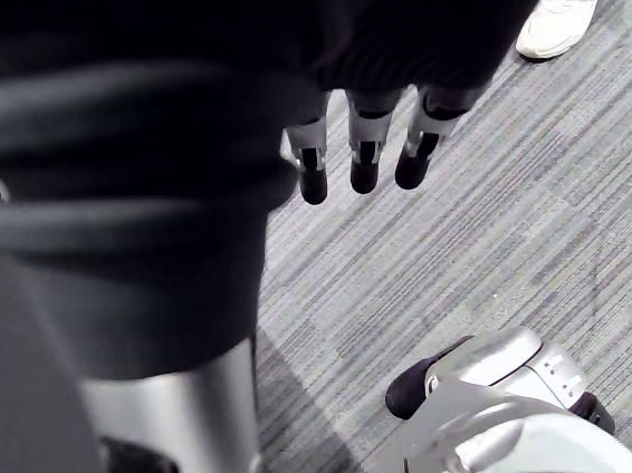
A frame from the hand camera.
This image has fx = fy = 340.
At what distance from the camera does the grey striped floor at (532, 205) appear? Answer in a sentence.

The photo places the grey striped floor at (532, 205) at a depth of 56.8cm.

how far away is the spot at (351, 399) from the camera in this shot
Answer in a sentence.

The distance between the camera and the spot at (351, 399) comes out to 56.0cm.

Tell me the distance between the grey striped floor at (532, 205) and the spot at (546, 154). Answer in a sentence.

The real-world distance between the grey striped floor at (532, 205) and the spot at (546, 154) is approximately 9.6cm.

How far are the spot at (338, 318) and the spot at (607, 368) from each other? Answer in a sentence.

The real-world distance between the spot at (338, 318) and the spot at (607, 368) is approximately 41.1cm.

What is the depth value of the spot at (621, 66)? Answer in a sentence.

From where the picture was taken, the spot at (621, 66) is about 58.5cm away.

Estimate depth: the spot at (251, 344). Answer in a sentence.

Relative to the camera, the spot at (251, 344) sits at a depth of 7.6cm.

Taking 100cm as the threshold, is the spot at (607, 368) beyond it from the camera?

no

